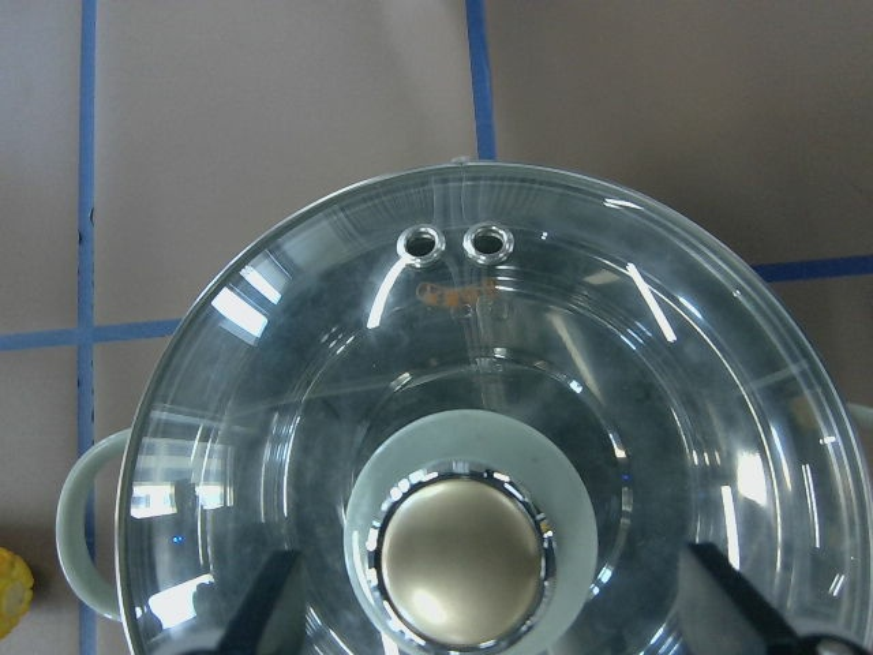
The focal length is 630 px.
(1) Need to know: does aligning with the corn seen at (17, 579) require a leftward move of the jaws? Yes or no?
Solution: Yes
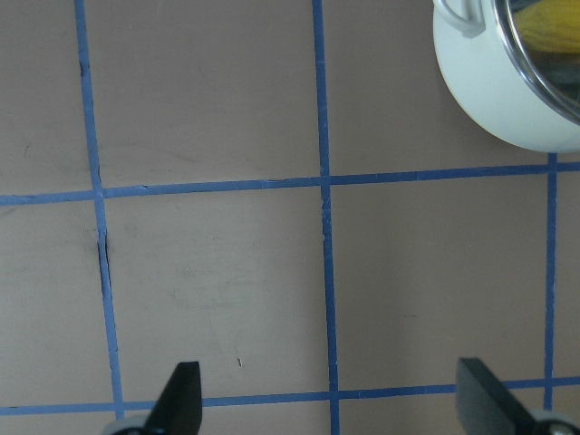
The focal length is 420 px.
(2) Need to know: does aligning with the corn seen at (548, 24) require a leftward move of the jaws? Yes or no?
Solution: No
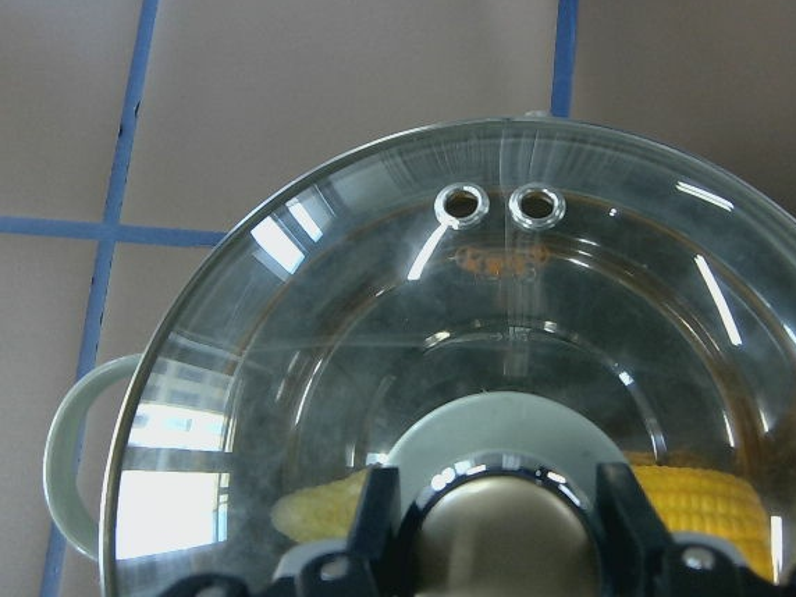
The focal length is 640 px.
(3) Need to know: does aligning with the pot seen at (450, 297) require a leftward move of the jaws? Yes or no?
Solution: Yes
